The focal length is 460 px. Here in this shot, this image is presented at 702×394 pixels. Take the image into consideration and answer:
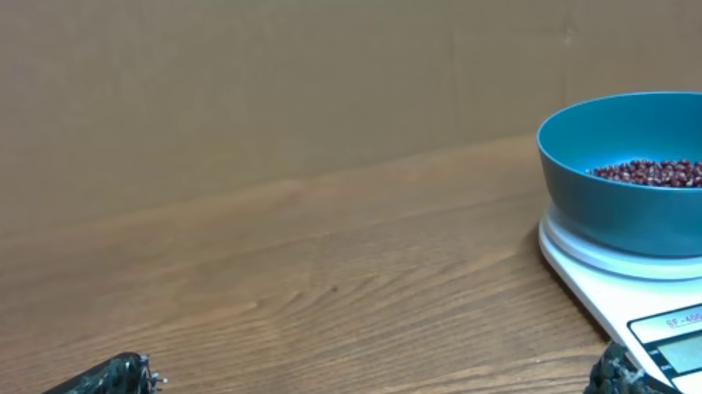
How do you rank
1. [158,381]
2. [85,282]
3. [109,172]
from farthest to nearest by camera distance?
[109,172] > [85,282] > [158,381]

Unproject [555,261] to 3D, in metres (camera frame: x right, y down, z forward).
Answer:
(0.155, 0.049, 0.339)

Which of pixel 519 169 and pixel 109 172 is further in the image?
pixel 109 172

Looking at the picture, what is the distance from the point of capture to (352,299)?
0.38 m

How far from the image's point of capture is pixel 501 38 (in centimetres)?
56.6

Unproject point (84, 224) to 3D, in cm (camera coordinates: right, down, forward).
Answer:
(-34.9, 3.7, 62.1)

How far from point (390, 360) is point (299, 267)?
152 millimetres

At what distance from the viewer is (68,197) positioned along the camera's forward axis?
0.62 m

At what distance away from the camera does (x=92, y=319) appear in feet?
1.40

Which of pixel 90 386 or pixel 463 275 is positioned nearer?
pixel 90 386

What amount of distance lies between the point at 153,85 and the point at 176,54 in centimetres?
4.8

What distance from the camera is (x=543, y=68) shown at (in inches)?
22.98

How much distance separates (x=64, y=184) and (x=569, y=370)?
0.62 metres

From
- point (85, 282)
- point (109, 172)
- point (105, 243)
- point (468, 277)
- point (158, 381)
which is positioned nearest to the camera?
point (158, 381)

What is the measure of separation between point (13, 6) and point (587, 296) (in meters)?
0.63

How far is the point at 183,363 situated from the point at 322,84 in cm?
36.2

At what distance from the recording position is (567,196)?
305mm

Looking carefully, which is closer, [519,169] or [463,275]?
[463,275]

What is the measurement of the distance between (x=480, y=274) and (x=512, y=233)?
0.221 feet

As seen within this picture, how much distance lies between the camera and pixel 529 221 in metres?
0.43

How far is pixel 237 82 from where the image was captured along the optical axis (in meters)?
0.57

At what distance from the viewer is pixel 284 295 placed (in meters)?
0.40

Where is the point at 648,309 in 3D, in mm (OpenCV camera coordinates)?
(188, 71, 276)
